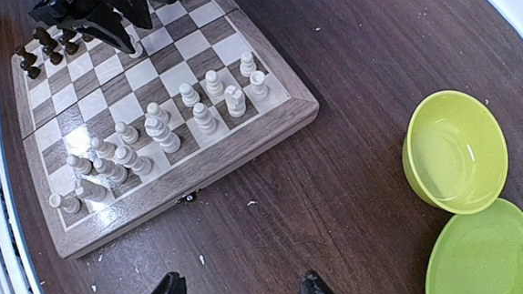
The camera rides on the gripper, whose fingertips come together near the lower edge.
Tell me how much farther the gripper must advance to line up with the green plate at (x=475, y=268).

79 millimeters more.

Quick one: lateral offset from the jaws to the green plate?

It's 233 millimeters right.

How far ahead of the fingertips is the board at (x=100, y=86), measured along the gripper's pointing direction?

About 233 millimeters along the axis.

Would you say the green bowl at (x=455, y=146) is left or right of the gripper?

I'd say right.

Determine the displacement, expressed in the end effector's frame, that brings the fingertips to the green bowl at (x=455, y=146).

You'd move 219 millimeters right, 40 millimeters down and 164 millimeters forward.

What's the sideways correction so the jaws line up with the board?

That's 147 millimeters left.

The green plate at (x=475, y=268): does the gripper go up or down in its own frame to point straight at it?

You'd move down.

